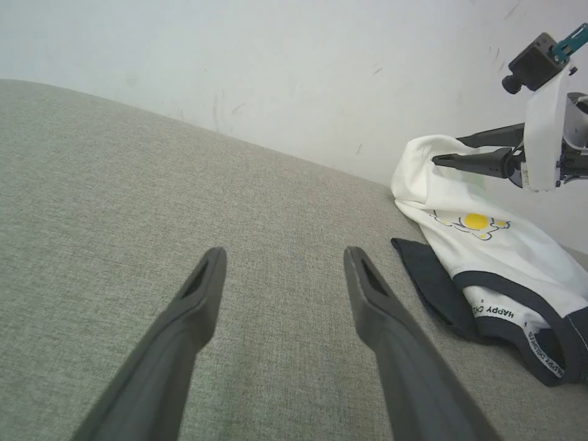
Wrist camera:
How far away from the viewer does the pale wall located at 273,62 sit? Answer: 47.2 centimeters
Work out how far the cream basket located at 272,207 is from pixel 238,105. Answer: cream basket not visible
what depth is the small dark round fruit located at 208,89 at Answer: not in this picture
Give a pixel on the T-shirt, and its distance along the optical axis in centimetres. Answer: 493,251, 28.2 centimeters
